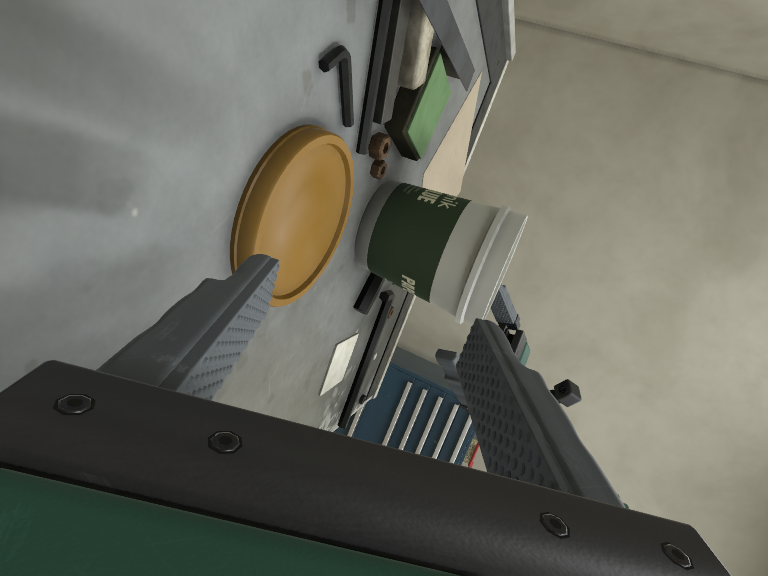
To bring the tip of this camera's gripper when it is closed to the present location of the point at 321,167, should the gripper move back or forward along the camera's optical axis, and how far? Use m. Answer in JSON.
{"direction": "forward", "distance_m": 0.110}

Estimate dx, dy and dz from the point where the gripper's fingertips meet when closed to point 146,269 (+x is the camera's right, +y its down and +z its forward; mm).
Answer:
(-102, -19, 22)

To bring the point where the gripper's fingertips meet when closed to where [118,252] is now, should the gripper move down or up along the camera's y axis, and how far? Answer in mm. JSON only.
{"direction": "up", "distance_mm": 26}

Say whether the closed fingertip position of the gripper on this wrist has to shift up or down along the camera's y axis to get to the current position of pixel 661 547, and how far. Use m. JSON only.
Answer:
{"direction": "down", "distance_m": 0.030}

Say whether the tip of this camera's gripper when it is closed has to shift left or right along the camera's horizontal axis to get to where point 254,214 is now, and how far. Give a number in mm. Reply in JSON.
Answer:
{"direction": "left", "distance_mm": 65}

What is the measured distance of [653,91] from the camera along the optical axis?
266.8cm

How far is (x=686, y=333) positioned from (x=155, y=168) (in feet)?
10.028

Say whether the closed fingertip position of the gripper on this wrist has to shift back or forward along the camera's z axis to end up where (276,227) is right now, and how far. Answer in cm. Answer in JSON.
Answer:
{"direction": "forward", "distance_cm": 8.9}

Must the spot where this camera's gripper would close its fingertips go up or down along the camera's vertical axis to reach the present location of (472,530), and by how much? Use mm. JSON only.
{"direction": "down", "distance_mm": 22}

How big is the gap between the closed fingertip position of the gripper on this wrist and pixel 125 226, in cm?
10.7

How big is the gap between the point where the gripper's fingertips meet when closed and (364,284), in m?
0.334

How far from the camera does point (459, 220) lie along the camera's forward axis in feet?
1.321

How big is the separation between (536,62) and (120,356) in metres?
3.246

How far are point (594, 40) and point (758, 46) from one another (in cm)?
81.1

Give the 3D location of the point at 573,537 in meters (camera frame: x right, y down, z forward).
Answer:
(0.028, 0.037, 0.068)

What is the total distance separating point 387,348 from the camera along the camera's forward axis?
0.767 meters

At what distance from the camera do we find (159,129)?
0.185 meters

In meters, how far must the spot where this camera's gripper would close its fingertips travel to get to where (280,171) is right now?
0.111

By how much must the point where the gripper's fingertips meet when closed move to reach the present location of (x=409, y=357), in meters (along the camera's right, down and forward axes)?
(0.166, 0.428, 2.719)

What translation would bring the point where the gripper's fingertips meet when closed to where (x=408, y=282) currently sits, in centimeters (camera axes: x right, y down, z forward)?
(2.8, -1.6, 24.4)
